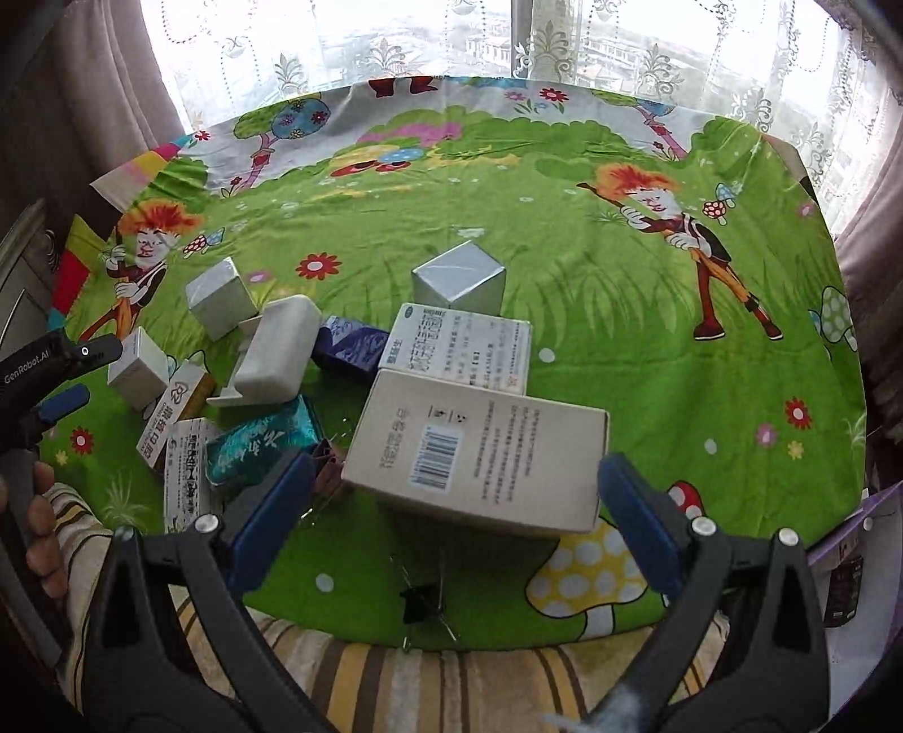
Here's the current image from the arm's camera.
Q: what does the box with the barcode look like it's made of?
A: cardboard
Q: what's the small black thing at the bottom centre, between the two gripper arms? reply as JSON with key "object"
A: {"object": "binder clip"}
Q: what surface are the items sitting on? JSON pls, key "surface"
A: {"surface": "green cloth with a cartoon print"}
Q: What's the minimum gripper opening that fits around the silver cube at (460, 281) (cm)?
A: 5.1 cm
